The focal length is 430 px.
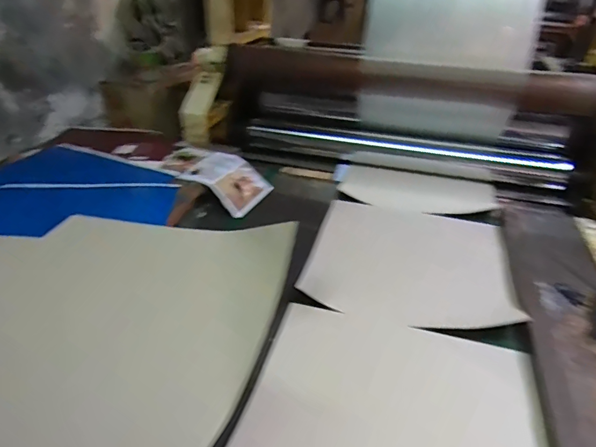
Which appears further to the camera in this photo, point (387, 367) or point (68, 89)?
point (68, 89)

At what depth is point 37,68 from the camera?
51.64 inches

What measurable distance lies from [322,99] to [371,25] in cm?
34.7

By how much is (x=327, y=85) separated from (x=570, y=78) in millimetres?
755

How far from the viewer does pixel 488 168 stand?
4.437 feet

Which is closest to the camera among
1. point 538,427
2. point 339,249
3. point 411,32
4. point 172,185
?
point 538,427

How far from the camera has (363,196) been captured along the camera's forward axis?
4.187 feet

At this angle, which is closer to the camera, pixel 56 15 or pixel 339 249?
pixel 339 249

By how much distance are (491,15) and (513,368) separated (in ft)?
3.155

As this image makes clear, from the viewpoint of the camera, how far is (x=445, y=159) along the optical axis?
137.3 cm

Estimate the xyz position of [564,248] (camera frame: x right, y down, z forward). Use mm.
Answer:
(658, 62, 1069)

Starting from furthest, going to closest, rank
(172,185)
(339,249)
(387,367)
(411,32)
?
(411,32), (172,185), (339,249), (387,367)

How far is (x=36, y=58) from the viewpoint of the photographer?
1.310m

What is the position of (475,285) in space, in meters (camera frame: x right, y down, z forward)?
(0.378, 0.130, 0.918)

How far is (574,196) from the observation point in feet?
4.293

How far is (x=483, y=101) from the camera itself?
122.4 centimetres

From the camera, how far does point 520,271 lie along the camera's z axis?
3.175 ft

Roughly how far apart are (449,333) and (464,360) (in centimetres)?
6.1

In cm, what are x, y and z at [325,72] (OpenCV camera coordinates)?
(9.6, -53.7, 153.7)

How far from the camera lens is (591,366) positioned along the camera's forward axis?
30.07 inches

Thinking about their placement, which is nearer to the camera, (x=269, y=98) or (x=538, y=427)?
(x=538, y=427)

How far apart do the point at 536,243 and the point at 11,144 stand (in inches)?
57.20

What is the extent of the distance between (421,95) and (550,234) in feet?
1.704
